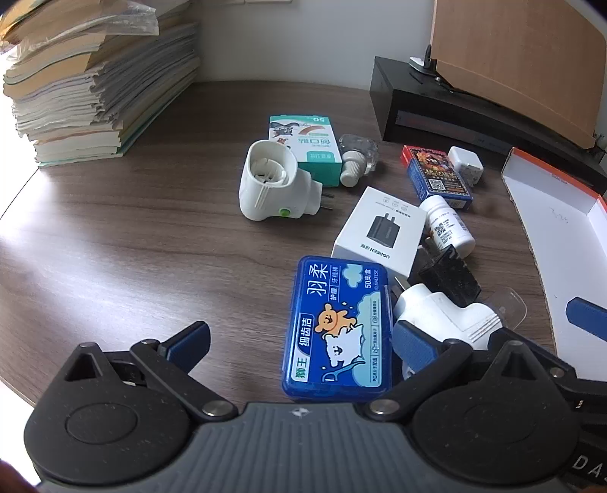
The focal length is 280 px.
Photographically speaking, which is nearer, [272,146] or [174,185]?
[272,146]

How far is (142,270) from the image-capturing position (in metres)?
0.21

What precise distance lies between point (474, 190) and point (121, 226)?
0.40 metres

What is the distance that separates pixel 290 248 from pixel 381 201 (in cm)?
8.6

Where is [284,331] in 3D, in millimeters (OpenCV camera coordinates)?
(-12, 48, 185)

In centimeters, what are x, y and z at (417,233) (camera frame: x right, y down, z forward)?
(8.9, -2.0, 20.7)

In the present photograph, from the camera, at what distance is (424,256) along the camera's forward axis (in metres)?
0.21

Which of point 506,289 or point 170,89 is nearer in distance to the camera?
point 506,289

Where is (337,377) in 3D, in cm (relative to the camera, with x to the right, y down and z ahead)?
(1.7, 5.9, 13.2)

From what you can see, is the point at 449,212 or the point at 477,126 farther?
the point at 477,126

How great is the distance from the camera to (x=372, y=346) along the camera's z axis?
142mm

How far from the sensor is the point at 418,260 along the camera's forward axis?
0.686 feet

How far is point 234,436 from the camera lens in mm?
50

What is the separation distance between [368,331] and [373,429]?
9.7 cm

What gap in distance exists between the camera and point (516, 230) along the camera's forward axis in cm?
26.1

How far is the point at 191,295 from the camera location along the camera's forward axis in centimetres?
19.7

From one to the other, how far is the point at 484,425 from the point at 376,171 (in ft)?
0.95

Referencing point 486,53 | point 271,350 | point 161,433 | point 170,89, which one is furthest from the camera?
point 170,89

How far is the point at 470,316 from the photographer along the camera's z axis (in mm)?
142

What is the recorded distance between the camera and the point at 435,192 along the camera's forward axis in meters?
0.26

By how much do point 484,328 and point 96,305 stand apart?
0.905 feet

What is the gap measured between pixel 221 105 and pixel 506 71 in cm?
45.8

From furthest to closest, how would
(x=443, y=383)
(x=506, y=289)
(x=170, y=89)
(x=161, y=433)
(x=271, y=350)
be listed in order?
1. (x=170, y=89)
2. (x=506, y=289)
3. (x=271, y=350)
4. (x=443, y=383)
5. (x=161, y=433)
